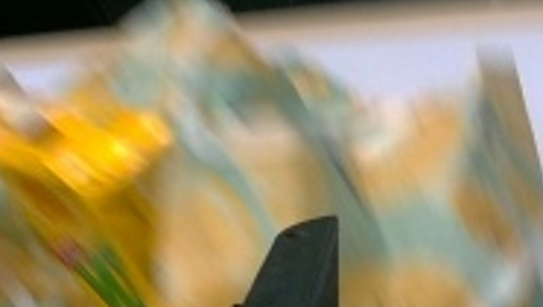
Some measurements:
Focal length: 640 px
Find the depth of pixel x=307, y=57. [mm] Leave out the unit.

470

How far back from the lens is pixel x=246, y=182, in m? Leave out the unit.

0.192

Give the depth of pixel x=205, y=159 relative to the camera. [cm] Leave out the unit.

19.5

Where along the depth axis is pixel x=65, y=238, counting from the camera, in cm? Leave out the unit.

21.2

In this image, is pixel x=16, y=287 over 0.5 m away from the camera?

No

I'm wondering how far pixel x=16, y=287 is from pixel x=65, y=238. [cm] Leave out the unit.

6.0

